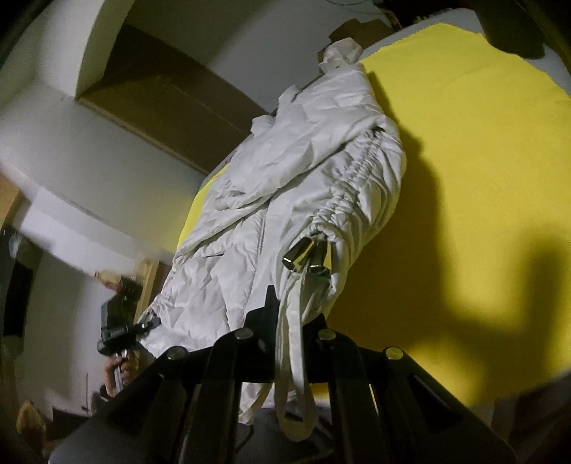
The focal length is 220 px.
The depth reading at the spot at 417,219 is 7.6 inches.
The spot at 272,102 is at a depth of 70.8 inches.
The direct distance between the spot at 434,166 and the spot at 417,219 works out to 2.7 inches.
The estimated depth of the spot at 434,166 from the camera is 7.6 inches.
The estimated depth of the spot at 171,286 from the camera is 18.0 inches.
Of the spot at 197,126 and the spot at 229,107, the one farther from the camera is the spot at 229,107.
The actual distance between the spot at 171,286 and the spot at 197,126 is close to 44.9 inches.
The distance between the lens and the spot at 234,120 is 58.8 inches.
